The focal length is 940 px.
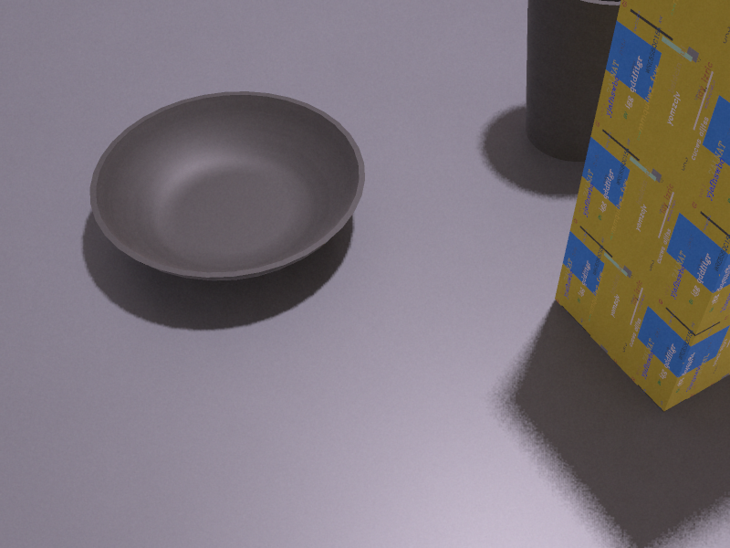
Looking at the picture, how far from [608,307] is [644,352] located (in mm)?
25

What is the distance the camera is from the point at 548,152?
1.706 feet

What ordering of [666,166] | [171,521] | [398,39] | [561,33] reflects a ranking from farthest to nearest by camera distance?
[398,39] > [561,33] > [171,521] > [666,166]

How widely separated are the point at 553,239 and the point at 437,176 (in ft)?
0.242

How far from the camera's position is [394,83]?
56.6cm

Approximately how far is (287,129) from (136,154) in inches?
3.20

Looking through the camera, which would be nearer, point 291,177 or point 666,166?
point 666,166

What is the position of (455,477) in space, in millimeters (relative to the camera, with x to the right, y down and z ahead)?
(37, 84, 389)

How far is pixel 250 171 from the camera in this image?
1.668ft

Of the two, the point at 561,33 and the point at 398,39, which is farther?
the point at 398,39

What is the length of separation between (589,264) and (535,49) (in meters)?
0.129

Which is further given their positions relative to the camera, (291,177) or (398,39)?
(398,39)

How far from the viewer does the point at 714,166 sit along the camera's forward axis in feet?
1.060

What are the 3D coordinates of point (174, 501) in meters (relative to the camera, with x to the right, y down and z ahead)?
(-0.077, 0.092, 0.382)

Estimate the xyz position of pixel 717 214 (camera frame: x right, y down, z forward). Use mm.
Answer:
(124, -21, 331)

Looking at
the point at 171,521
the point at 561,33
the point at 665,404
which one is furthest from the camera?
the point at 561,33

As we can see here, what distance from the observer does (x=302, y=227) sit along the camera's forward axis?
1.570ft

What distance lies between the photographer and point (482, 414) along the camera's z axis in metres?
0.409

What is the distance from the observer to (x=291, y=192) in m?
0.497

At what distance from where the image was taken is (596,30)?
0.446 meters

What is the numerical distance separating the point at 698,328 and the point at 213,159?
27.0 centimetres

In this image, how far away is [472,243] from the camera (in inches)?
18.79

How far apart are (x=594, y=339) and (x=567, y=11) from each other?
15.4cm
